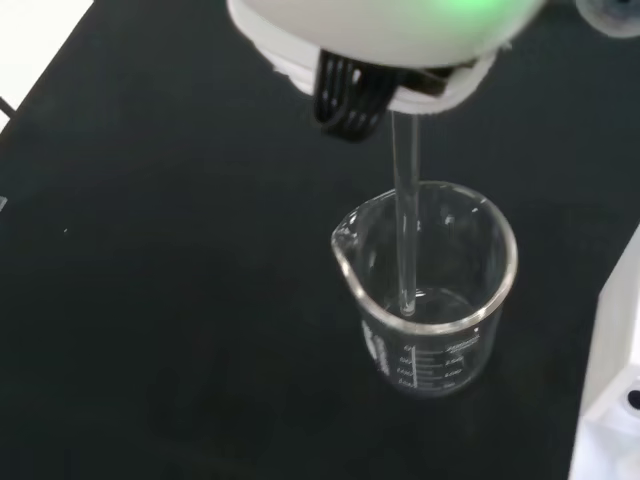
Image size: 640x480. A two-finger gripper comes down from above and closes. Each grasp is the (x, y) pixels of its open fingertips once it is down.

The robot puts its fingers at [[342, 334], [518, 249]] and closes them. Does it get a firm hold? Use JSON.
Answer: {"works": true}

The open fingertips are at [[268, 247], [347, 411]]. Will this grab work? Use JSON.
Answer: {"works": false, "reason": "misses"}

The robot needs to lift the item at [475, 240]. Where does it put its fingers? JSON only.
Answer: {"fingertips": [[319, 281], [528, 282]]}

